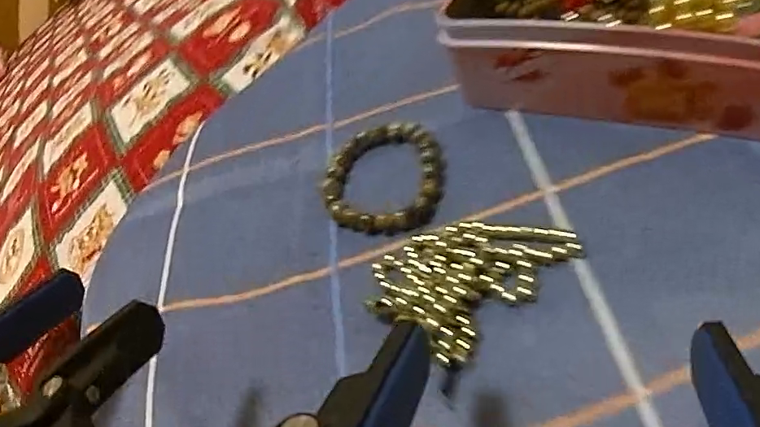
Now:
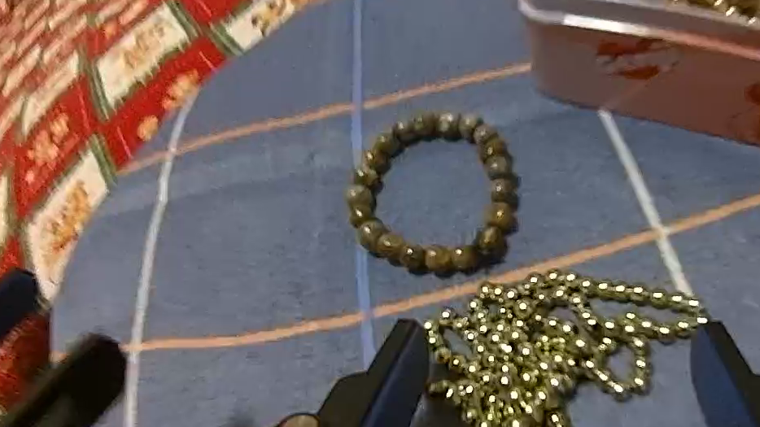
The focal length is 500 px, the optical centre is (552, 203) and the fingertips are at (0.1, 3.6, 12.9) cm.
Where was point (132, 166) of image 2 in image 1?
[151, 184]
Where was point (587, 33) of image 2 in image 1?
[486, 51]
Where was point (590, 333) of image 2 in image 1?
[492, 261]
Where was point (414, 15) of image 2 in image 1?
[372, 52]
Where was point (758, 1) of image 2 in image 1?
[643, 11]
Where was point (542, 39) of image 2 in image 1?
[457, 60]
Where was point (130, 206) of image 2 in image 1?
[154, 212]
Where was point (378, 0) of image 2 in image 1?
[344, 43]
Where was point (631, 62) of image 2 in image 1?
[521, 69]
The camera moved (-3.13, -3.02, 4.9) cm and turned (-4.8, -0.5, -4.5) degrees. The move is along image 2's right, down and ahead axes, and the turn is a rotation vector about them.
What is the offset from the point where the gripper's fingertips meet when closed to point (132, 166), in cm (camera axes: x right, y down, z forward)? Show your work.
In image 1: (151, 184)
Lens distortion: too large to triangulate
Depth ≈ 17.1 cm
Right of the camera ≈ -19.6 cm
Down from the camera ≈ -1.7 cm
Offset = (right, down, depth) − fingertips = (-19.6, -1.7, 17.1) − (0.1, 3.6, 12.9) = (-19.7, -5.3, 4.2) cm
Between the fingers? no
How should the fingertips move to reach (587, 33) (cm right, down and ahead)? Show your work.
In image 1: (486, 51)
Lens distortion: small
Without the rotation = (486, 51) rotated by (4.8, 0.5, 4.5) degrees = (503, -1)
Shift in x = 503 − 587 = -84 px
Pixels from centre = 503 − 552 = -49 px
Depth = (focal length × move right − pixels from centre × move ahead) ÷ shift = (500 × (-3.13) − (-49) × 4.9) ÷ (-84) = (-1565 − (-240.1)) ÷ (-84) = -1324.9 ÷ (-84) = 15.8 cm
Right of the camera ≈ 1.2 cm
Down from the camera ≈ -5.6 cm
Offset = (right, down, depth) − fingertips = (1.2, -5.6, 15.8) − (0.1, 3.6, 12.9) = (1.1, -9.2, 2.9) cm
Between the fingers? no
